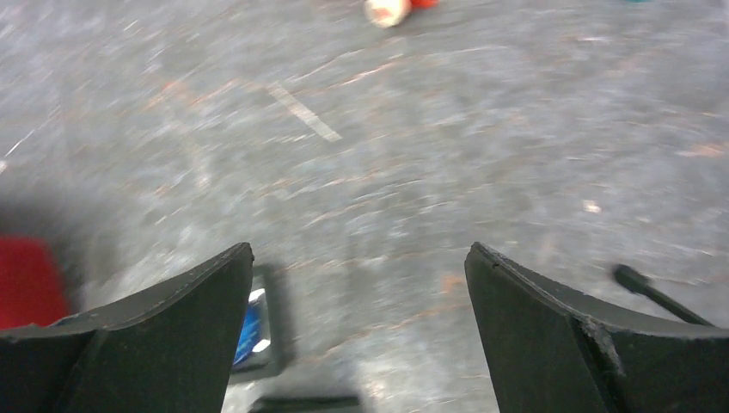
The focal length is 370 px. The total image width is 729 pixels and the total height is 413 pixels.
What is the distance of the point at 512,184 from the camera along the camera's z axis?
0.28 m

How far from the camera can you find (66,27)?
0.955ft

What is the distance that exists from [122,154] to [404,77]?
0.22 metres

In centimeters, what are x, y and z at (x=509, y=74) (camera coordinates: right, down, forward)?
(12.0, -10.9, 30.3)

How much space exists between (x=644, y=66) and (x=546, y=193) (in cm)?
15.1

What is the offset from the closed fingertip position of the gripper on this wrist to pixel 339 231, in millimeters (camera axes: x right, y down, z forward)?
(-15, 0, 116)

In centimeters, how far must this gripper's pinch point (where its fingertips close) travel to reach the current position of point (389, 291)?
11.8

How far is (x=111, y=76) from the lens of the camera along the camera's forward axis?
28.4 cm

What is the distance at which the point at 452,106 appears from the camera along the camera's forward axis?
294 millimetres

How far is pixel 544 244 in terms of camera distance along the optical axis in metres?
0.27

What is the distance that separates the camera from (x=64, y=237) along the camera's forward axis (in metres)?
0.25

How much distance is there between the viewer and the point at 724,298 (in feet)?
0.89

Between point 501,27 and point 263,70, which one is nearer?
point 263,70

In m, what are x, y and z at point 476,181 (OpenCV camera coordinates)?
(0.086, -0.019, 0.280)

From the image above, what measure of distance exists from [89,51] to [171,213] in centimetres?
15.1

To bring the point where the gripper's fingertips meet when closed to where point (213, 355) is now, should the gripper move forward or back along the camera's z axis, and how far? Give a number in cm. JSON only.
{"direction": "back", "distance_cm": 3.9}

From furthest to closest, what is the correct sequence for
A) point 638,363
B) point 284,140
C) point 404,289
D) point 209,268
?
1. point 284,140
2. point 404,289
3. point 209,268
4. point 638,363

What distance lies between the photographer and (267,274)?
0.840 feet

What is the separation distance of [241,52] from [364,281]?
0.20 metres

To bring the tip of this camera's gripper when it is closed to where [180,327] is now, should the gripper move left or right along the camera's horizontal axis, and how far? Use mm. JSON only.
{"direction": "left", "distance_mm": 43}

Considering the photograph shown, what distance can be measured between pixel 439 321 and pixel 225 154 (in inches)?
7.68

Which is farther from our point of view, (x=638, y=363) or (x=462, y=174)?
(x=462, y=174)

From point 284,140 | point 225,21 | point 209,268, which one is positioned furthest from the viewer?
point 225,21

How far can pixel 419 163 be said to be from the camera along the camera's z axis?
0.28m

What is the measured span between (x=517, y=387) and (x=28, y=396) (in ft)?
0.34

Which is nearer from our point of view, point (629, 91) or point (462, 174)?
point (462, 174)

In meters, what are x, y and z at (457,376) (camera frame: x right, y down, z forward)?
(0.064, 0.113, 0.248)
